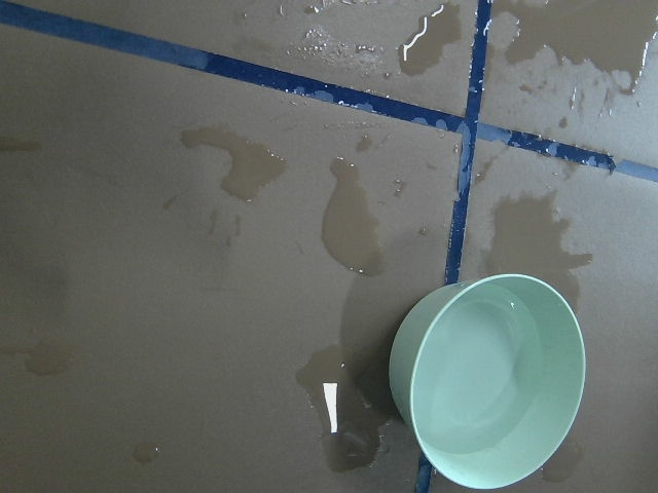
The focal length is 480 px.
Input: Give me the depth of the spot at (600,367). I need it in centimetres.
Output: 35.0
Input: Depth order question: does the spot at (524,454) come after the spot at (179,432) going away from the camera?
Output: Yes
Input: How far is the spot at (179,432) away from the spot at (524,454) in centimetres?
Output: 19.8
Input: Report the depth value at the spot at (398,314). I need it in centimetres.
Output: 28.6
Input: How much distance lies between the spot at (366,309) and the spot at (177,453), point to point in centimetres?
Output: 12.5
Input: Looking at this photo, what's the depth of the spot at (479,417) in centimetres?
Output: 29.9
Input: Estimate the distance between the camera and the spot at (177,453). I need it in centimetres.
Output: 24.3
